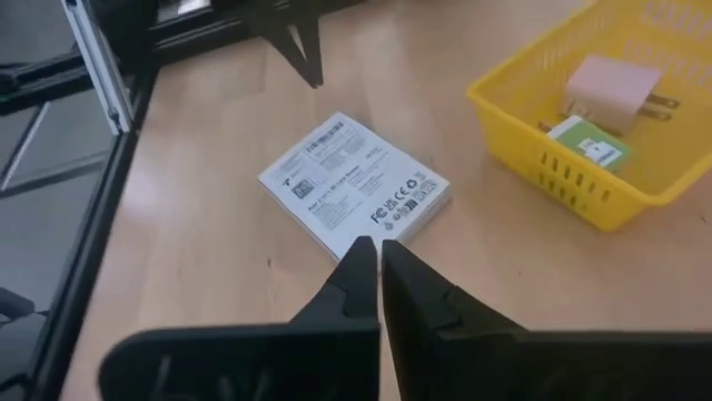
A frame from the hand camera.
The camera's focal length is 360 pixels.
Operator: Compare the depth of the green block at (590, 138) and the spot at (343, 46); which is closer to the camera? Answer in a sentence.
Robot: Checking the green block at (590, 138) against the spot at (343, 46), the one with less depth is the green block at (590, 138).
Operator: Say the depth of the pink block at (611, 87). Use mm. No need to be exact. Answer in a sentence.
Robot: In this image, the depth of the pink block at (611, 87) is roughly 221 millimeters.
Operator: Please report the distance between the lens and the spot at (679, 104). Use mm. No need to be exact. Answer in a sentence.
Robot: The camera is separated from the spot at (679, 104) by 231 millimeters.
Operator: Compute the depth of the spot at (398, 199) in camera coordinates. Use mm. No need to be exact. Answer in a sentence.
Robot: The spot at (398, 199) sits 227 millimeters from the camera.
Operator: Measure the straight-line distance from the spot at (270, 300) to the green block at (590, 138). Use mm. No need to be exact. Answer in a sentence.
Robot: The estimated distance from the green block at (590, 138) to the spot at (270, 300) is 207 millimeters.
